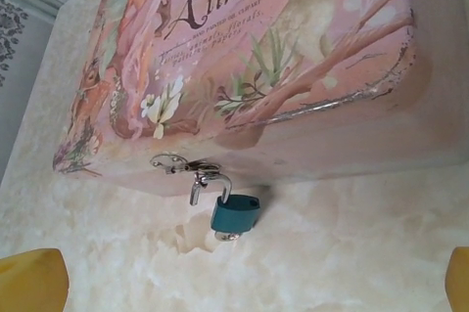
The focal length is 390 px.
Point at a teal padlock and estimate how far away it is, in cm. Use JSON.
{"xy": [236, 215], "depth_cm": 21.7}
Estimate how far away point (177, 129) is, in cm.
17.3
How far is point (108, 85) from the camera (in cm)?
24.3
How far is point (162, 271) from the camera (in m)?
0.28
